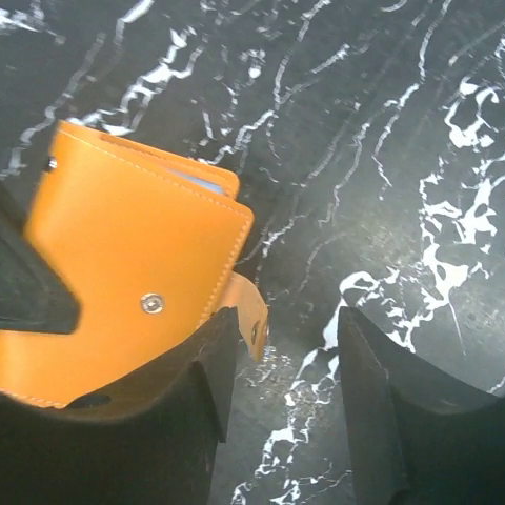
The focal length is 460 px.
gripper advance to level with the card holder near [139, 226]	3.9cm
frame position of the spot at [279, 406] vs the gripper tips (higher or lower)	lower
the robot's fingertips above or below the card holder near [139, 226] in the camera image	below
